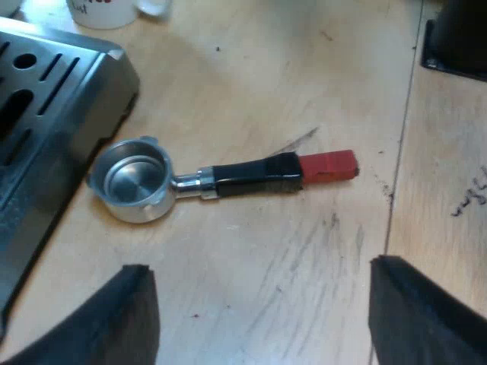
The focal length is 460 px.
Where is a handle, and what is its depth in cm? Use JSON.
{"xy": [275, 174], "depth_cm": 36.8}
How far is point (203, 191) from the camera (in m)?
0.369
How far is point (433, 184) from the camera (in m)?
0.402
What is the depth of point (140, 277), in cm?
10.7
